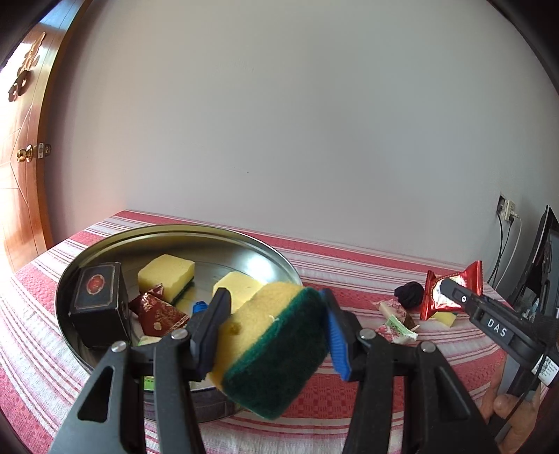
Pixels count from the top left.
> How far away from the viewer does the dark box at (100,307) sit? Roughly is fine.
13 centimeters
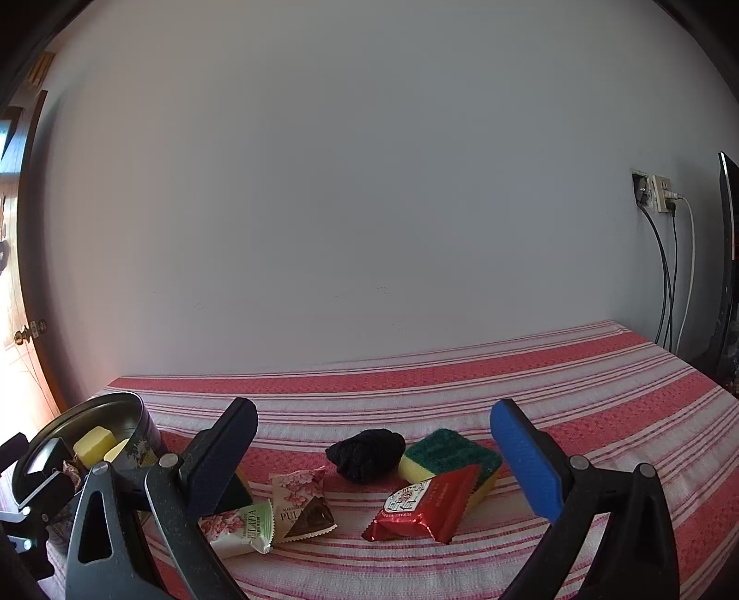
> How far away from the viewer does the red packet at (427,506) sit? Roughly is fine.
13 centimeters
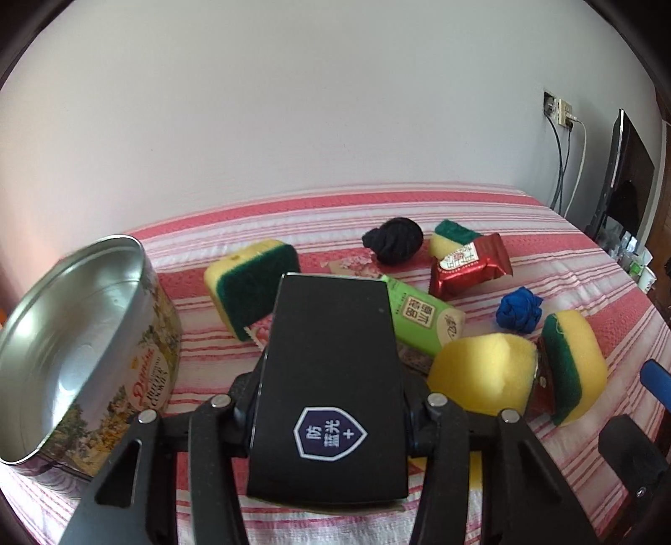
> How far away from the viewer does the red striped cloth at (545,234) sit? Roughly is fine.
25 centimeters
